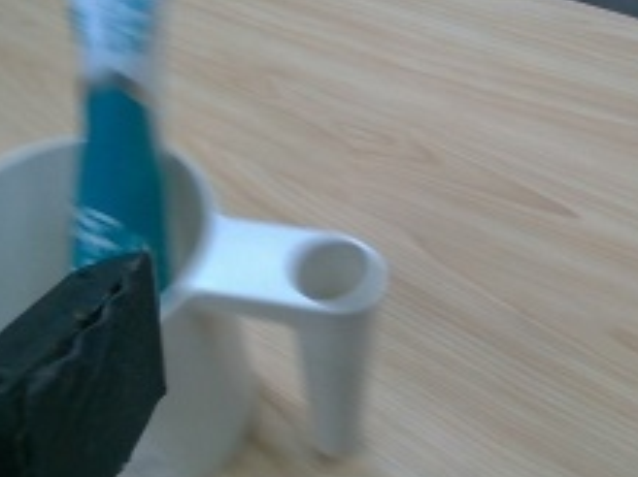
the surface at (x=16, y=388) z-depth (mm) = 62
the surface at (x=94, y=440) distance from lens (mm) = 75
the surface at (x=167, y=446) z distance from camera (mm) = 195
